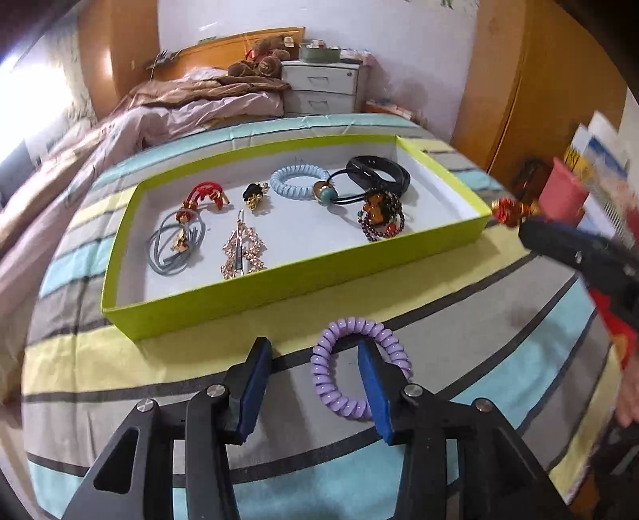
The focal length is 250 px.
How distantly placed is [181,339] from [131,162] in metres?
0.341

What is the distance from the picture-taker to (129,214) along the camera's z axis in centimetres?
15.0

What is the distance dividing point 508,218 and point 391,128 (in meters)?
0.330

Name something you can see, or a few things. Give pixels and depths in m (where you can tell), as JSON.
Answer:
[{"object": "striped bedspread", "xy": [459, 319], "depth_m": 0.137}, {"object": "shallow green tray", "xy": [279, 280], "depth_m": 0.123}, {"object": "purple coil bracelet", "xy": [352, 368]}]

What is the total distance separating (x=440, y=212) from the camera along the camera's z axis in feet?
0.661

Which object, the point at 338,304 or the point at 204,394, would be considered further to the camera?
the point at 338,304

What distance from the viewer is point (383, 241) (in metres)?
0.127

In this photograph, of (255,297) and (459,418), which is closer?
(459,418)

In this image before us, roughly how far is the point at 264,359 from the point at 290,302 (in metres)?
0.044

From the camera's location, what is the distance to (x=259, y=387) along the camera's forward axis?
91 mm

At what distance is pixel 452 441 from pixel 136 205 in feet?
0.910

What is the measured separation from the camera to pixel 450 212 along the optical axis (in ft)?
0.664

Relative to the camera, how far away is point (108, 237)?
6.70 inches

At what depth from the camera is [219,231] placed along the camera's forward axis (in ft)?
0.565

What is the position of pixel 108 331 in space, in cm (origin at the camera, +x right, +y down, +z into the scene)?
(-13.8, 3.4, 11.7)

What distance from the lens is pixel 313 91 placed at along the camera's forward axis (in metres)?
0.960

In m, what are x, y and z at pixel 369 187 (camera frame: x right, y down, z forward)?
(0.045, -0.081, 0.200)

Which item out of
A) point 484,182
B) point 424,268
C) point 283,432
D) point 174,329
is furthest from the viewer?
point 484,182
